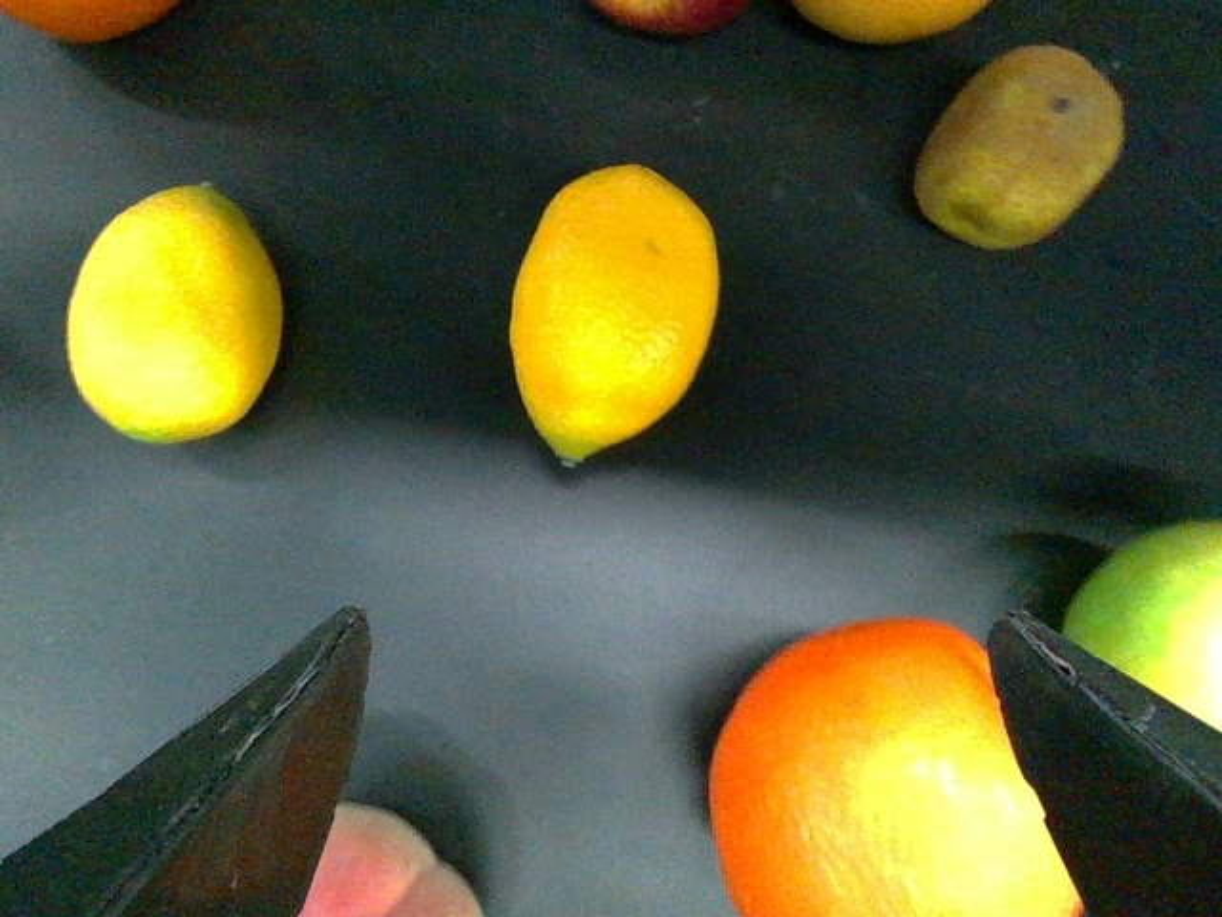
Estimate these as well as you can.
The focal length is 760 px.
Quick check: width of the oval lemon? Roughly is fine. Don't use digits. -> Fifty-seven millimetres.
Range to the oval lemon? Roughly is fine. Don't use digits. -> Two hundred five millimetres.
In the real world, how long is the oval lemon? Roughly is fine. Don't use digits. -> Eighty-six millimetres.
